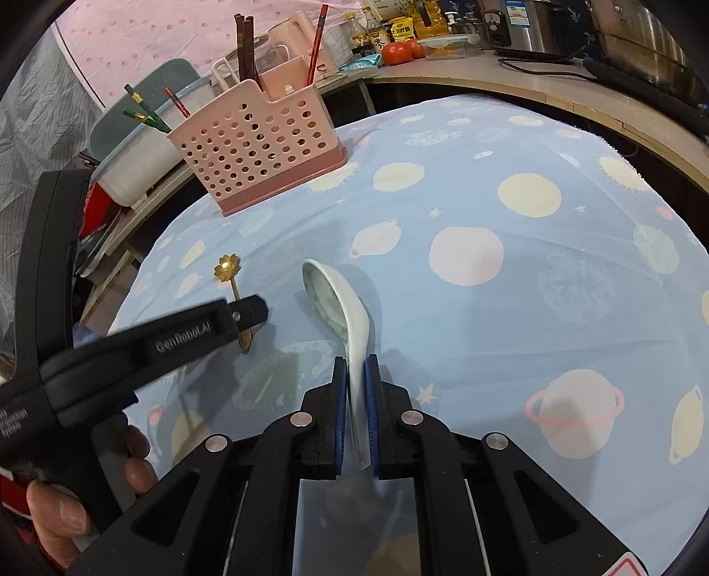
A straight line from the tablecloth at (488, 310) to the point at (555, 198) would be 11.6 cm long.
A straight line from the point at (259, 410) to the pink holder at (257, 146) would be 27.1 cm long.
A straight line from the point at (331, 183) to the point at (555, 399) would be 26.9 cm long.
A straight line from the point at (468, 96) to the point at (157, 255) would be 59.9 cm long.
The distance between the camera and the pink holder at (257, 146) comes out to 26.3 cm.
